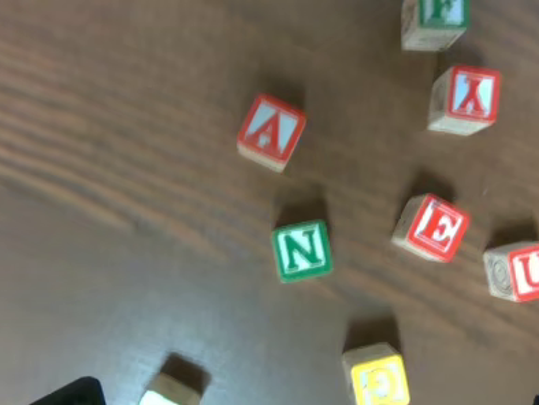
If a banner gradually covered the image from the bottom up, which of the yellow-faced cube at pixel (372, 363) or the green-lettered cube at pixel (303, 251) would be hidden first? The yellow-faced cube.
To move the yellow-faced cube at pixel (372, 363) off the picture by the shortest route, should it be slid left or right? Right.
